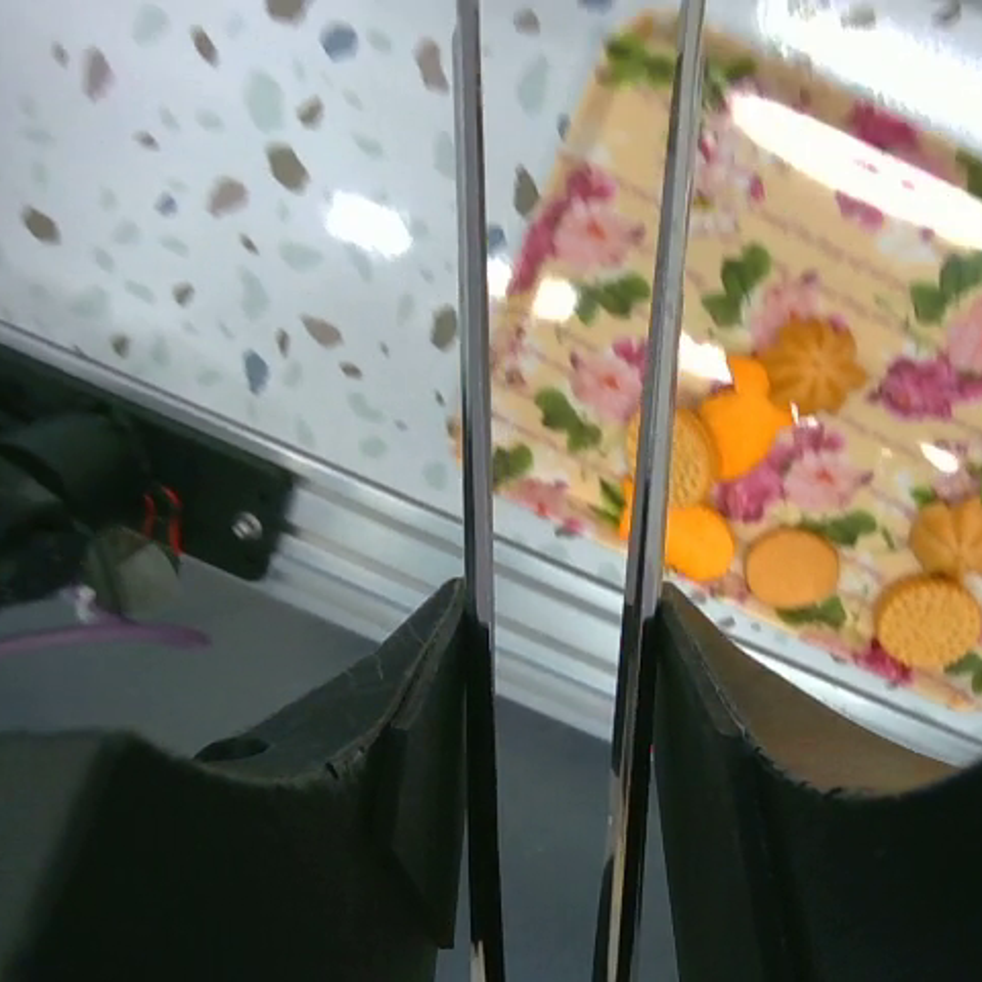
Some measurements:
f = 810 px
Guess how far the flower-shaped orange cookie seen at <811, 363> is from the lens. A rough figure will do.

Looks like 0.33 m.

I want to know how far the tray seen at <837, 213> is from the camera. A rough figure will do.

It's 0.32 m away.

Before the grasp: does the flower-shaped orange cookie seen at <811, 363> fit within a 0.09 m grip aperture? Write 1 for yes and 0 for no.

1

